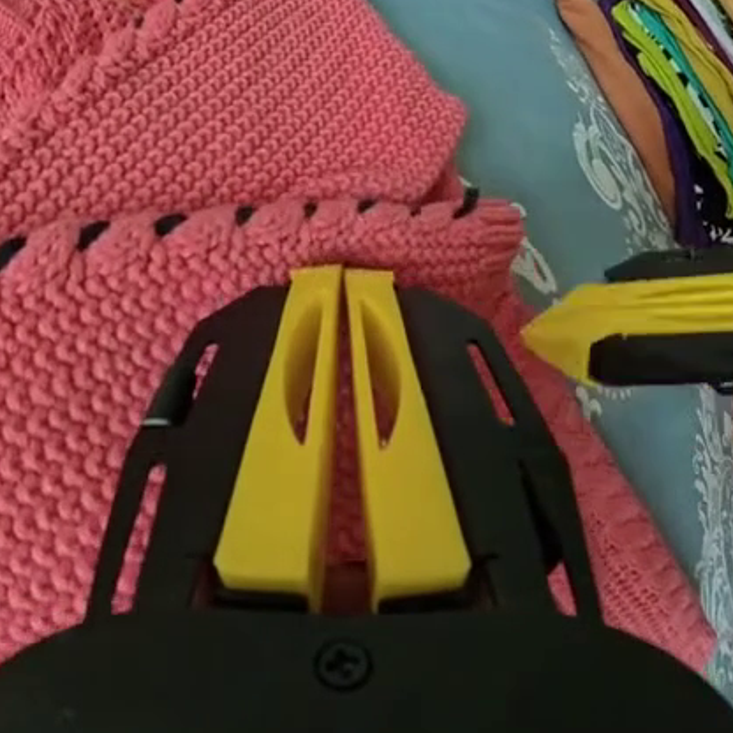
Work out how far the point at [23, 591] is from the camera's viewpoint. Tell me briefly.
About 129 mm.
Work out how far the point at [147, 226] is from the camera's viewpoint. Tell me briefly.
About 170 mm.
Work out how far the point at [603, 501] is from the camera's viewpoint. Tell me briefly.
About 329 mm.
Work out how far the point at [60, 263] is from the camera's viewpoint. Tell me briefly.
About 151 mm.
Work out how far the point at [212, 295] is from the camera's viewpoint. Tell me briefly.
About 181 mm.
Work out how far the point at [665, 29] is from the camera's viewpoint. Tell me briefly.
About 520 mm.
